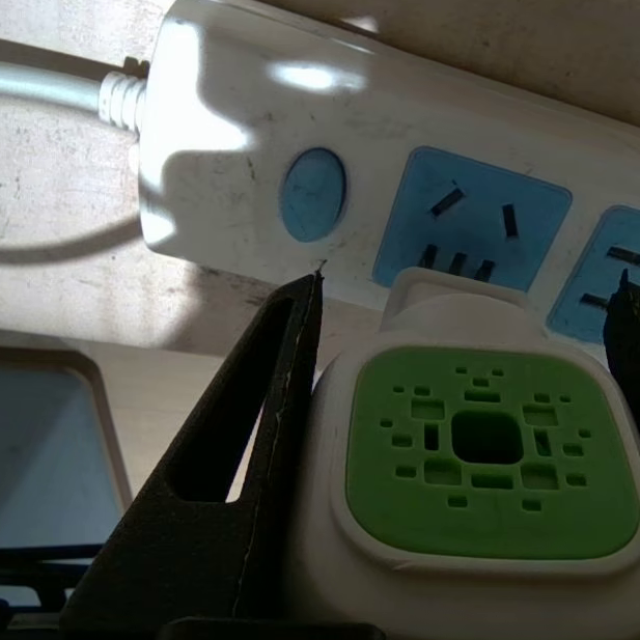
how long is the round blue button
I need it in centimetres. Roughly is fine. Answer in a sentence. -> That's around 2 centimeters.
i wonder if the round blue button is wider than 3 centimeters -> No.
